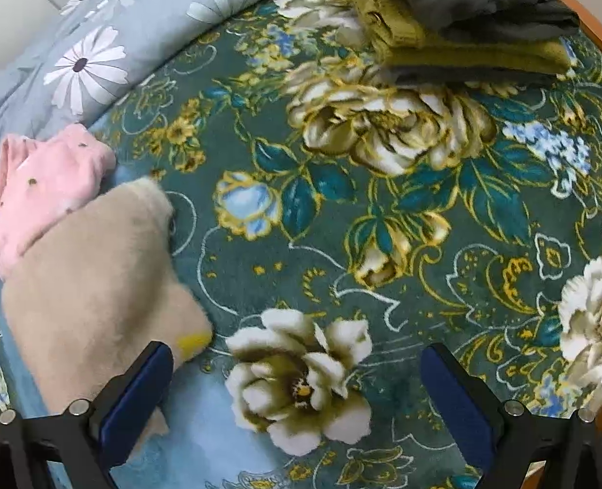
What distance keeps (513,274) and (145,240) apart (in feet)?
1.24

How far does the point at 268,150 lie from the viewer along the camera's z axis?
31.8 centimetres

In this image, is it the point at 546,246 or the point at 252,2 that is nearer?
the point at 546,246

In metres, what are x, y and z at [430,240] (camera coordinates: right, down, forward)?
(0.124, -0.005, 0.270)

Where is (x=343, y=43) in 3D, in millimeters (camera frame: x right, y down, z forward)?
(57, -261, 324)

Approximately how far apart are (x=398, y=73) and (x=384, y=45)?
0.121 feet

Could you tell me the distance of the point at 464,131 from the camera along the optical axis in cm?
28.1

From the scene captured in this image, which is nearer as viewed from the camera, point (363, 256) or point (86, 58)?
point (363, 256)

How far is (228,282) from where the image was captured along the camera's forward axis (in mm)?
302

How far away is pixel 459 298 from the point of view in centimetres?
25.5

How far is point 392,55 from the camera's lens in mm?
255

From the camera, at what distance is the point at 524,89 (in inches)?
10.79

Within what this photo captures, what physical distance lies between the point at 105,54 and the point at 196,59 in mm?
176

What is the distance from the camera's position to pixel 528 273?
245 millimetres

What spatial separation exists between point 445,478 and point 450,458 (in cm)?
2.7

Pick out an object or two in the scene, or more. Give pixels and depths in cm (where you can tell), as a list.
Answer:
- beige garment (93, 282)
- teal floral blanket (385, 205): 28.4 cm
- light blue daisy quilt (93, 59): 35.1 cm
- pink garment (44, 187): 31.3 cm

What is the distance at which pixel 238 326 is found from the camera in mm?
291
